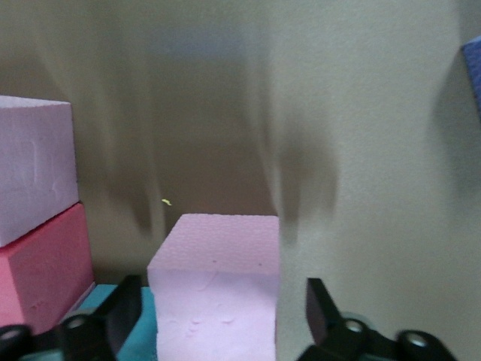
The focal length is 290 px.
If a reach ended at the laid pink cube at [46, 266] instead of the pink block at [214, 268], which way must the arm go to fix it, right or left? right
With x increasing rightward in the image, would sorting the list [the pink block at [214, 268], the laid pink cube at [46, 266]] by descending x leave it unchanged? yes
